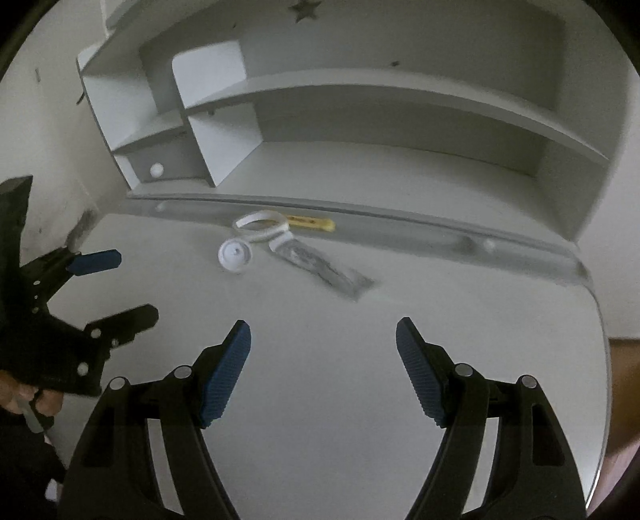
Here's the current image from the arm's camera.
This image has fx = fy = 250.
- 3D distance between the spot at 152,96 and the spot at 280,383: 57.2 cm
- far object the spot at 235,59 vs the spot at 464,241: the spot at 235,59
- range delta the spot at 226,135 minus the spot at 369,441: 18.3 cm
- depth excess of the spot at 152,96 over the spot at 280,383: 19.4 cm
